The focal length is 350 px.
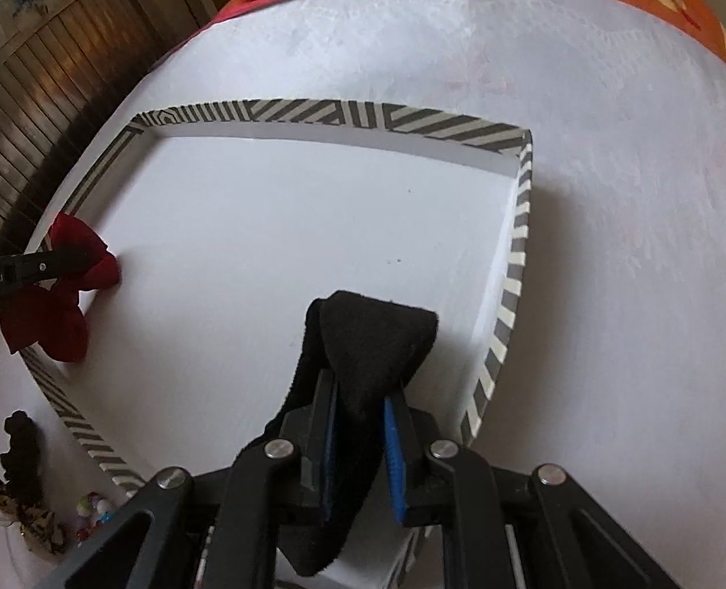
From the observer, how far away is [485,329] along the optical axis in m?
0.145

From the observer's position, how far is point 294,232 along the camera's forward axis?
189 millimetres

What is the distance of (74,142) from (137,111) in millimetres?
188

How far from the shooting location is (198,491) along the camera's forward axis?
6.4 cm

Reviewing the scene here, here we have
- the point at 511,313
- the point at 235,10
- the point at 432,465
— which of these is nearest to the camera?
the point at 432,465

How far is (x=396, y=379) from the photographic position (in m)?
0.112

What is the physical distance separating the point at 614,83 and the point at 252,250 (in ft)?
0.891

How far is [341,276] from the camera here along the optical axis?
0.172 metres

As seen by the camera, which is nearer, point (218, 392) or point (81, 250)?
point (218, 392)

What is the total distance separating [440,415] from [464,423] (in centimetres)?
2.5

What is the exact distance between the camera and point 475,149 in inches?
6.86

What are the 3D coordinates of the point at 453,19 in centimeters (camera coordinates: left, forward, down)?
(-6.9, 19.6, -20.4)

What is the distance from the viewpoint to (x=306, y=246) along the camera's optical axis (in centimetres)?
18.3

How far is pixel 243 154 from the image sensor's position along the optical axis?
23.0 centimetres

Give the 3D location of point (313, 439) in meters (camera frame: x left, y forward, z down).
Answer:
(0.012, 0.082, 0.036)

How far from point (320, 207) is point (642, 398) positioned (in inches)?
7.73

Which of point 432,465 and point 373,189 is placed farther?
point 373,189

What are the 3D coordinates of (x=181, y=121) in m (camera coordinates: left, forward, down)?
(0.152, 0.243, -0.147)

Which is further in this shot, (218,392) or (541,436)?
(218,392)

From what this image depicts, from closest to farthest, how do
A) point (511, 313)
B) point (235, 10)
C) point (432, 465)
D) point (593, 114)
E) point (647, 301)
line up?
point (432, 465) < point (511, 313) < point (647, 301) < point (593, 114) < point (235, 10)

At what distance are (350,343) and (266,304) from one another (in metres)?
0.070

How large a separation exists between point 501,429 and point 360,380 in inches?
2.62

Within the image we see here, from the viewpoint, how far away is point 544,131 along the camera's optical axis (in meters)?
0.185
